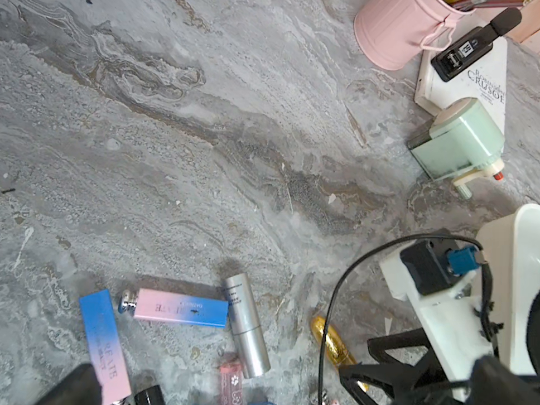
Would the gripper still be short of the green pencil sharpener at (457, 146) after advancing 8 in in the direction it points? Yep
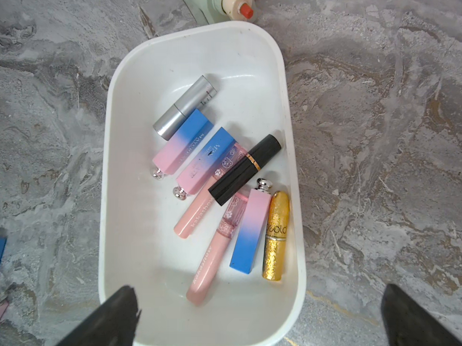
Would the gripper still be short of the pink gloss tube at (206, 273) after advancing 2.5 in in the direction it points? Yep
